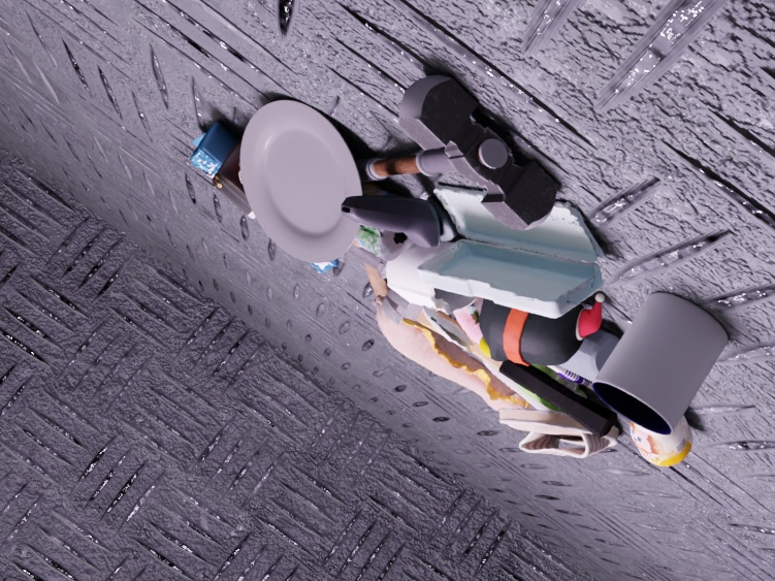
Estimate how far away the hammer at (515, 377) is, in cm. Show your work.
Edge pixels: (389, 289), (598, 436)
Real size parallel to the image plane ≈ 31.7 cm
Apparent size = sqrt((598 - 389)^2 + (436 - 289)^2) = 256 px
Focal length ≈ 950 px
Depth = focal length * real size / apparent size = 950 * 31.7 / 256 = 117.6 cm
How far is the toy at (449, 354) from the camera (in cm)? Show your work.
Edge pixels: (374, 311), (526, 408)
Real size parallel to the image plane ≈ 25.5 cm
Apparent size = sqrt((526 - 374)^2 + (408 - 311)^2) = 180 px
Depth = focal length * real size / apparent size = 950 * 25.5 / 180 = 134.6 cm
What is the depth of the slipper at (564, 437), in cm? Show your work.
Edge pixels: (501, 423), (617, 436)
Real size parallel to the image plane ≈ 15.4 cm
Apparent size = sqrt((617 - 501)^2 + (436 - 423)^2) = 117 px
Depth = focal length * real size / apparent size = 950 * 15.4 / 117 = 125.0 cm
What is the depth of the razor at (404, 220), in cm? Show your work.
Edge pixels: (346, 198), (454, 238)
Real size parallel to the image plane ≈ 11.4 cm
Apparent size = sqrt((454 - 346)^2 + (238 - 198)^2) = 115 px
Depth = focal length * real size / apparent size = 950 * 11.4 / 115 = 94.2 cm
